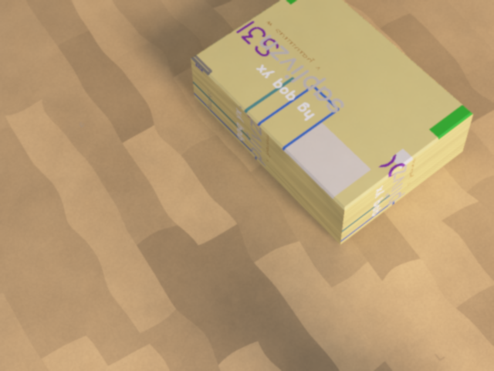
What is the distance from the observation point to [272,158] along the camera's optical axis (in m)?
0.418

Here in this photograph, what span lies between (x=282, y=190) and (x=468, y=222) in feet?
0.239

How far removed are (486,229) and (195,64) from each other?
130 millimetres

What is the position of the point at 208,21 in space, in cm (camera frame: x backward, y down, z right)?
(-47.0, -7.1, -1.7)

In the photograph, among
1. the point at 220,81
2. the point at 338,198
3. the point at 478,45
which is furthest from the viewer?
the point at 478,45

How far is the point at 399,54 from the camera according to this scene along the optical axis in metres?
0.424

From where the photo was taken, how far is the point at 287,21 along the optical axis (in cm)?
43.4

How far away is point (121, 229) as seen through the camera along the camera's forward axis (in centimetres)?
41.8

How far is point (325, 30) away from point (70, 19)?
116 mm

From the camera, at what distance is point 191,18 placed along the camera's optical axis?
1.546 feet

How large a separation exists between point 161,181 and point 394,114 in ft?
0.312

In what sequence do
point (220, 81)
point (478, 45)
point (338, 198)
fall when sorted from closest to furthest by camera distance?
point (338, 198) < point (220, 81) < point (478, 45)

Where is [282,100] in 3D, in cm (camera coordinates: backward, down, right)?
(-41.4, -3.2, 1.3)

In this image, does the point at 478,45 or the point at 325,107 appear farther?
the point at 478,45

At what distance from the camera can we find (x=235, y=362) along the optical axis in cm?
38.9

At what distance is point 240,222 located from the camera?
1.373 ft

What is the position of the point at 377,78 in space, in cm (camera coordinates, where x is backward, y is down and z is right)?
(-41.9, -4.1, 5.0)

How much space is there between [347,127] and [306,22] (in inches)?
2.06

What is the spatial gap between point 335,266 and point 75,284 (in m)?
0.098

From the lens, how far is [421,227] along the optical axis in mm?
416

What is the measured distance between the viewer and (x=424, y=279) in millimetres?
405

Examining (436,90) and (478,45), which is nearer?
(436,90)

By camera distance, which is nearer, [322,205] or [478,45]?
[322,205]
